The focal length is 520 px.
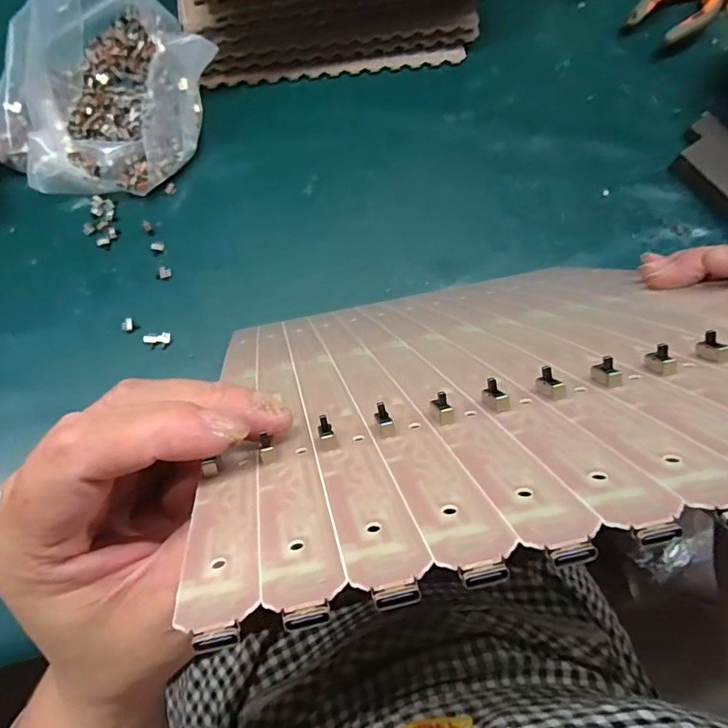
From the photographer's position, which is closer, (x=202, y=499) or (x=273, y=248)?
(x=202, y=499)

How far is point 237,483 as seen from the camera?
0.452ft

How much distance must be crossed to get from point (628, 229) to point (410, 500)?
37.1cm

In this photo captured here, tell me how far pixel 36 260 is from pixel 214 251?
13.5cm

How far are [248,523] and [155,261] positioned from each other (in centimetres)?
30.7

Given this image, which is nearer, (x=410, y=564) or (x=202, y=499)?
(x=410, y=564)

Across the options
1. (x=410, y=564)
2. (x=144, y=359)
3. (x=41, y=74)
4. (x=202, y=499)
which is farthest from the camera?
(x=41, y=74)

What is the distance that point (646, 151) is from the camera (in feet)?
1.42

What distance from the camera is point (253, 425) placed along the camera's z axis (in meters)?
0.15

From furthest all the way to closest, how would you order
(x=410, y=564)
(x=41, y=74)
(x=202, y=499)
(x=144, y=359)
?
(x=41, y=74) → (x=144, y=359) → (x=202, y=499) → (x=410, y=564)

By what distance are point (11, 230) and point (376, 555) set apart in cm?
41.2

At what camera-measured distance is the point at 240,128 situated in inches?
16.47

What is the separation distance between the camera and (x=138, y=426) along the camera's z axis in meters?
0.12

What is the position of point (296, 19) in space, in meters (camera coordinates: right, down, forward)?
(-0.055, -0.266, 0.407)

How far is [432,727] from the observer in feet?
0.77

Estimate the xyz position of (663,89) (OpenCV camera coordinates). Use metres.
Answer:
(0.241, -0.223, 0.456)

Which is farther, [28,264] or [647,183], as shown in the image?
[647,183]

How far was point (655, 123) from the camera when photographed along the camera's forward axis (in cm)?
44.1

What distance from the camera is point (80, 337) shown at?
35.0cm

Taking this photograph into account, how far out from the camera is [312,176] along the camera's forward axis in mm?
405

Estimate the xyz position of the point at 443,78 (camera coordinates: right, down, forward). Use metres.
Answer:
(0.063, -0.237, 0.448)

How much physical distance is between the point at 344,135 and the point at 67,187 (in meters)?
0.22

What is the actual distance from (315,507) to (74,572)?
7.3cm
